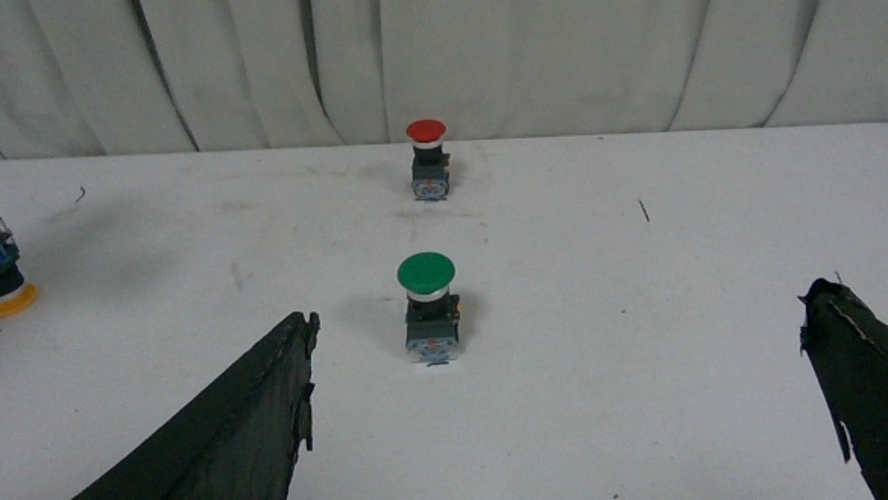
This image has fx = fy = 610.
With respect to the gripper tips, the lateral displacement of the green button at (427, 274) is 2 inches left.
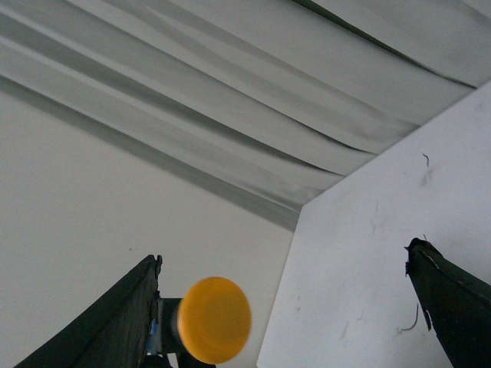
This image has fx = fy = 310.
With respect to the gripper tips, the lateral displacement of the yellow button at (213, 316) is 1 inch left.
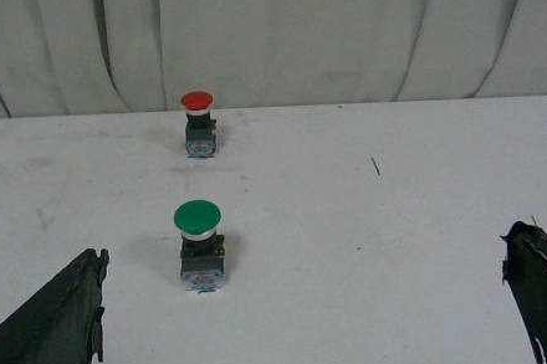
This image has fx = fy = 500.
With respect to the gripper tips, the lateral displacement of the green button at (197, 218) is 2 inches left.
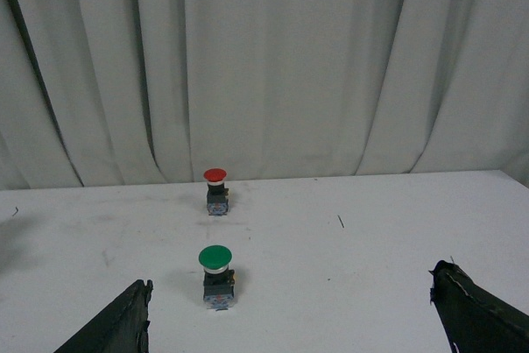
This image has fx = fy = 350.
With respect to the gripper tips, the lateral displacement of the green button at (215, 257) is 2 inches left.
